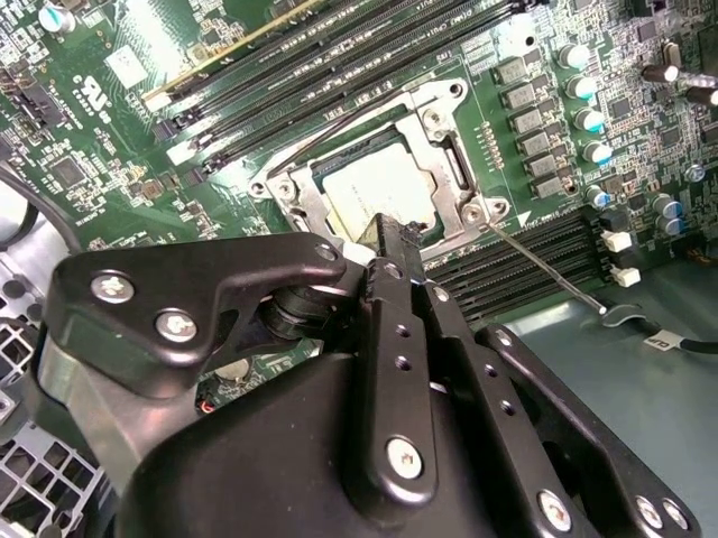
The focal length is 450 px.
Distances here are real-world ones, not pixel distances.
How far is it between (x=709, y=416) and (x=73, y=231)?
0.269m

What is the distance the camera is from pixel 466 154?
7.20 inches

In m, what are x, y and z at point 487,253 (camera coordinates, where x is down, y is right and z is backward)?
(-0.006, 0.062, -0.210)

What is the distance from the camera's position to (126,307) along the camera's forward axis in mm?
71

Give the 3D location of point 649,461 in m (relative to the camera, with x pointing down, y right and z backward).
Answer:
(0.067, 0.100, -0.150)

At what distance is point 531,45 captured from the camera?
17.0 cm

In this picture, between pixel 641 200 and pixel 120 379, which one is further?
pixel 641 200

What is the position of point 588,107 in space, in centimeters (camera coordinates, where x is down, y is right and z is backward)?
(-6.5, 9.4, -18.0)

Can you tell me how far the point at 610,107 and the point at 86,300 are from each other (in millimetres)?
197

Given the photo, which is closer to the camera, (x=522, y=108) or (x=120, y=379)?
(x=120, y=379)

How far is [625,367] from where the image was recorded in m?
0.185

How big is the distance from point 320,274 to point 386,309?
2.0 cm

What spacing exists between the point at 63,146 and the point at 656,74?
9.68 inches

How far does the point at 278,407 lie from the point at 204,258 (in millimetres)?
36

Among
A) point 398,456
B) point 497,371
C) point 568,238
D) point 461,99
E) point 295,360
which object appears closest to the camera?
point 398,456

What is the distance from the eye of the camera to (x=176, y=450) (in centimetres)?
5.9

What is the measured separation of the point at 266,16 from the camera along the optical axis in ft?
0.550

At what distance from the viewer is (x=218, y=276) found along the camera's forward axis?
0.088 metres

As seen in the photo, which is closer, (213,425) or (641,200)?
(213,425)

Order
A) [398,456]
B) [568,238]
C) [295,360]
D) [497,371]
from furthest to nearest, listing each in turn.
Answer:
[295,360]
[568,238]
[497,371]
[398,456]

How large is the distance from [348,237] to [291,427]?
140 mm

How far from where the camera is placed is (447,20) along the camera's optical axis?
0.166 meters

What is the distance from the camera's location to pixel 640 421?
16.3 centimetres
